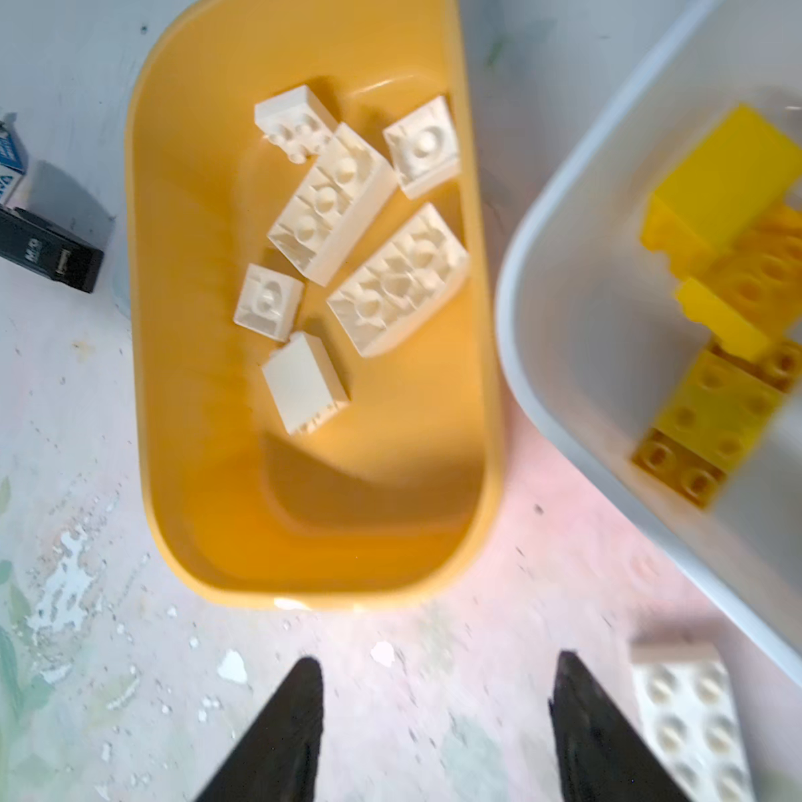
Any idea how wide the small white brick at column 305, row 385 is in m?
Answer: About 0.035 meters
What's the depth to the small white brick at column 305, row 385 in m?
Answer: About 0.231 meters
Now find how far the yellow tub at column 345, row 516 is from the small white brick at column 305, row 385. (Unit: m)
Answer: About 0.067 meters
